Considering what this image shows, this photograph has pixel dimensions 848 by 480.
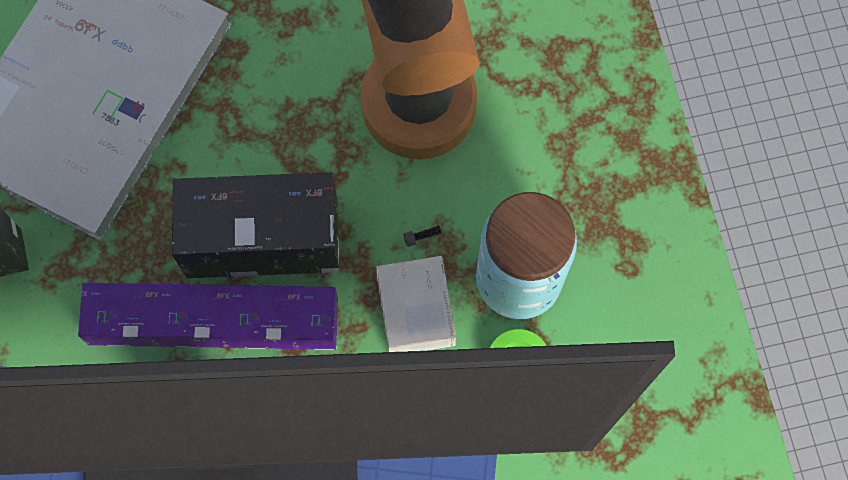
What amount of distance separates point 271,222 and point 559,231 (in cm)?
23.3

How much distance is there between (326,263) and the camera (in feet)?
3.791

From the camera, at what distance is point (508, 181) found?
120.8cm

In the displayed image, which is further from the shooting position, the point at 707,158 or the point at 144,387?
the point at 707,158

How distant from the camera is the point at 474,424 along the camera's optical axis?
2.911 feet

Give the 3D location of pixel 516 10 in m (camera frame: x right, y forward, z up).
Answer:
(0.083, 1.252, 0.205)

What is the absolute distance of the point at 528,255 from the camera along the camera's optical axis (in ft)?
3.442

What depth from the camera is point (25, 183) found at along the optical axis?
1.182 m

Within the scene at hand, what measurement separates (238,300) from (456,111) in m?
0.243

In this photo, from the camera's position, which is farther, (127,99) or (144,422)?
(127,99)

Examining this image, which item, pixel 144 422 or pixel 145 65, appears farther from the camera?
pixel 145 65

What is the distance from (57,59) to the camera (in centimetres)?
121.3

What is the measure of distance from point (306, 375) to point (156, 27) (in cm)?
60.1

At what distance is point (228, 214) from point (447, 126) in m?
0.202

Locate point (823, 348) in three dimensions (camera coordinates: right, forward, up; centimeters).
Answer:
(60.7, 213.4, -16.5)

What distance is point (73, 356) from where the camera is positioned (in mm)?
1164

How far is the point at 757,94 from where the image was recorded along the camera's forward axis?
2.249 m

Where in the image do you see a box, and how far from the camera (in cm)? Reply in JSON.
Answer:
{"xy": [255, 225], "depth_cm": 111.8}
